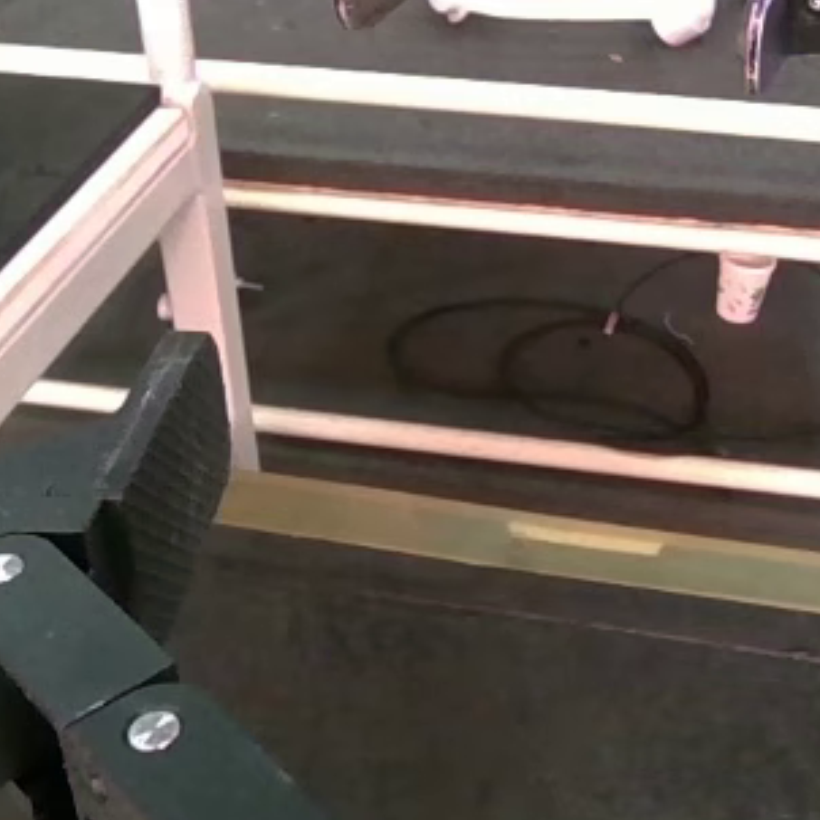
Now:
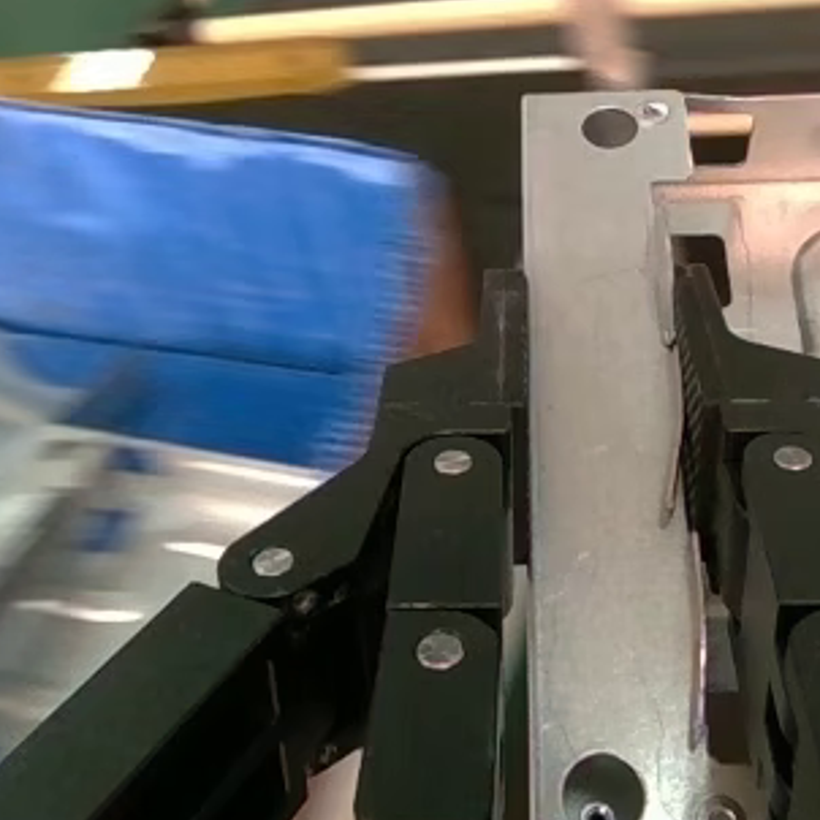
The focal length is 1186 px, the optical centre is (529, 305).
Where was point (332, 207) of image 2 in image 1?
out of view
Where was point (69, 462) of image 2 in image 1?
out of view
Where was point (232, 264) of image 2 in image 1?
out of view
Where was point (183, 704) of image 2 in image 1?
on the gripper
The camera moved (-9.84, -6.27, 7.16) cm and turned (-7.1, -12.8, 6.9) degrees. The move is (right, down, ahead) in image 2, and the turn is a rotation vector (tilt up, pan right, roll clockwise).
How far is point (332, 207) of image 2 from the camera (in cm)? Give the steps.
Match in image 1: out of view, so can't triangulate
Estimated depth ≈ 33.4 cm
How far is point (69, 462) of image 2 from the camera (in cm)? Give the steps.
Match in image 1: out of view, so can't triangulate
Estimated depth ≈ 33.2 cm
